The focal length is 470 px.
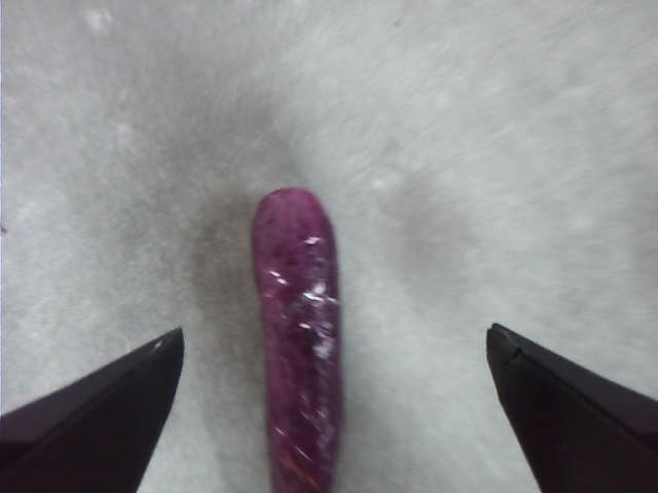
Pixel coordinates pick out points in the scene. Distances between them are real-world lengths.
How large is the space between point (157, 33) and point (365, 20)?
0.394 feet

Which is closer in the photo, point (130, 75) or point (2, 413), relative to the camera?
point (2, 413)

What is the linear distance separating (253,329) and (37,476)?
0.16 meters

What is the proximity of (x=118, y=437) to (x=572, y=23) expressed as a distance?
0.29m

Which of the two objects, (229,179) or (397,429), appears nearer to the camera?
(397,429)

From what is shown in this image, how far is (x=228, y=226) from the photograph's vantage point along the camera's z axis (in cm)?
24.8

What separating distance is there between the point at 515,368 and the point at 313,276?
10.6 centimetres

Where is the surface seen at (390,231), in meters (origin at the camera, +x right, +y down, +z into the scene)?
(0.028, -0.008, 0.243)

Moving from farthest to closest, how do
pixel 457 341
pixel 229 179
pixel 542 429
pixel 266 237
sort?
1. pixel 229 179
2. pixel 457 341
3. pixel 266 237
4. pixel 542 429

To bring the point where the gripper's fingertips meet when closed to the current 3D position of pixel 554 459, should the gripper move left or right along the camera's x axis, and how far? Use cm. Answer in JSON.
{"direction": "right", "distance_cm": 4.7}

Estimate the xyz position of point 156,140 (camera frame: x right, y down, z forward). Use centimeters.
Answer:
(-9.9, -5.9, 25.9)

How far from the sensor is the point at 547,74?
0.26m

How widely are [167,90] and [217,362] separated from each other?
0.15 meters

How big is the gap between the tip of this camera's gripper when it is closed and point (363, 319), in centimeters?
10.4

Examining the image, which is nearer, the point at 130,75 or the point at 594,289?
the point at 594,289

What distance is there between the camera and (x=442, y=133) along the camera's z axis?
25.2 centimetres

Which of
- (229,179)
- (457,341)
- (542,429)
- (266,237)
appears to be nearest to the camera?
(542,429)

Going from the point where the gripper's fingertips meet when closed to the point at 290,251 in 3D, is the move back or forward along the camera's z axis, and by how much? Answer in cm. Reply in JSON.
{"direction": "forward", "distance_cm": 7.1}

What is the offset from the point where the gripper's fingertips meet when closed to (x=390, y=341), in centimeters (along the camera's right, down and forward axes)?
(2.7, 2.0, 10.0)

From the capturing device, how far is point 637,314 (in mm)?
229

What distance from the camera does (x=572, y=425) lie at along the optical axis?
0.10 metres

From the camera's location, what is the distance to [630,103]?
0.25 meters

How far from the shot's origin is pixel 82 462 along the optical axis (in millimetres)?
87

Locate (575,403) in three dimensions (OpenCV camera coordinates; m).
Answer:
(0.047, 0.031, 0.093)

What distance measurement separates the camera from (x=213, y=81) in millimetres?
264

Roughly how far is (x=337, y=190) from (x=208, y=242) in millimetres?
74

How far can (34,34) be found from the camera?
275 millimetres
